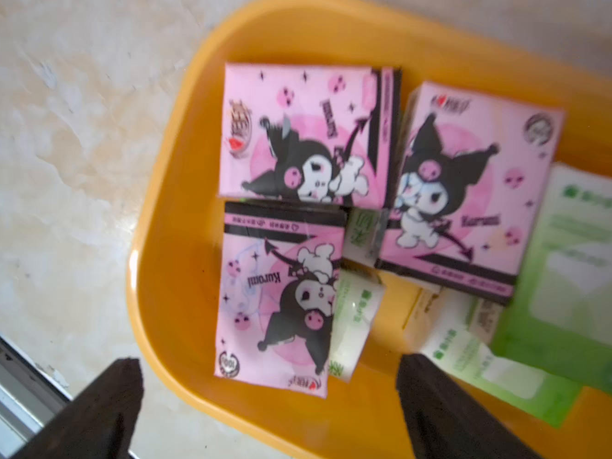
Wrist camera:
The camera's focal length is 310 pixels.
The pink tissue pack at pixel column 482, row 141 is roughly 53 millimetres across.
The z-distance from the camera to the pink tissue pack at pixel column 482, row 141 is 117 millimetres.
